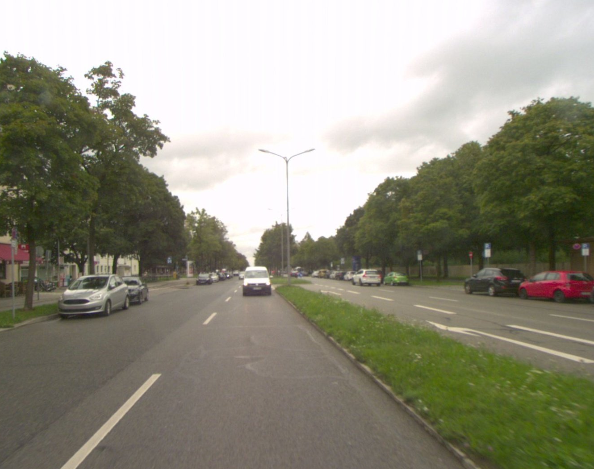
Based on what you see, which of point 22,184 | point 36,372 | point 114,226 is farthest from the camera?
point 114,226

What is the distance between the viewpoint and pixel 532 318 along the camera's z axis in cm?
1367

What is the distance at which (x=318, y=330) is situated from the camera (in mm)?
9794

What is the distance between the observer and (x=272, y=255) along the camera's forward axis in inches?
2487

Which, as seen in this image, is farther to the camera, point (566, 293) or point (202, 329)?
point (566, 293)

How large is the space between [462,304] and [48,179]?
17.9 meters

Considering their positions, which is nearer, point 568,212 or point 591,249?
point 568,212

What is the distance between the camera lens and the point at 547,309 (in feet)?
57.6

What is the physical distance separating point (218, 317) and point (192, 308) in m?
4.06

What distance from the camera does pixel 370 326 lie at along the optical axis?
959cm

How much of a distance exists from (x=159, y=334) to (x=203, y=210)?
59.8 meters

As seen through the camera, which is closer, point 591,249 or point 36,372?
point 36,372

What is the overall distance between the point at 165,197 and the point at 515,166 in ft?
127

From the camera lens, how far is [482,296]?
26.0 meters

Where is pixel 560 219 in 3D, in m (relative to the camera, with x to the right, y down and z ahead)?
(14.25, -0.68, 24.39)

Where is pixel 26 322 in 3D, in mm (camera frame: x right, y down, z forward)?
(-9120, 2912, 12451)

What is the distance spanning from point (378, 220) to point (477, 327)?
39769 millimetres

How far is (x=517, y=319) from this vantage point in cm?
1362

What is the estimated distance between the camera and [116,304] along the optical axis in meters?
15.3

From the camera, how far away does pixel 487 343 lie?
892 centimetres

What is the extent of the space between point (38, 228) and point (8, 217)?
135cm

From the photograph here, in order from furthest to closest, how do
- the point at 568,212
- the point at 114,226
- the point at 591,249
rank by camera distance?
the point at 114,226
the point at 591,249
the point at 568,212

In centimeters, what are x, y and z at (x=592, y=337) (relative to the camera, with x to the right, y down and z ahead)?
(689, 248, 1025)
